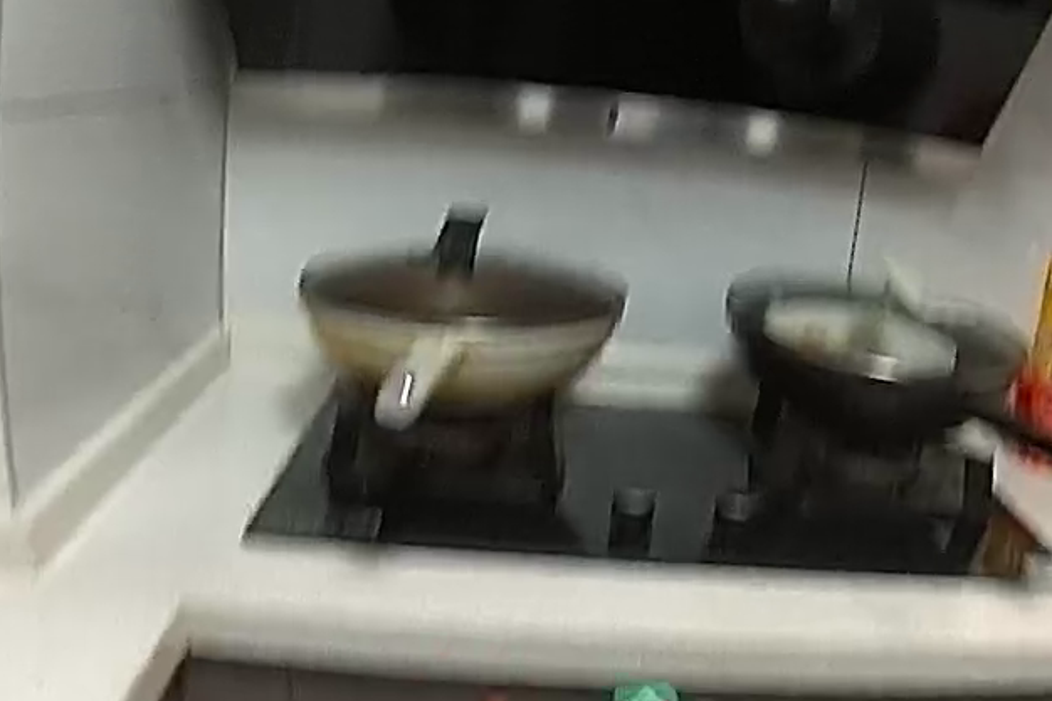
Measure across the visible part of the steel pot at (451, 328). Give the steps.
Real size ≈ 26.0 cm
Edge pixels: (333, 364), (581, 272)
Size in the image = √((581 − 333)² + (364 − 272)²) = 265 px
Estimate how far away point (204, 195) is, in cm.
110.2
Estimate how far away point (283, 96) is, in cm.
114.3
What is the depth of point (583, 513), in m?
0.955
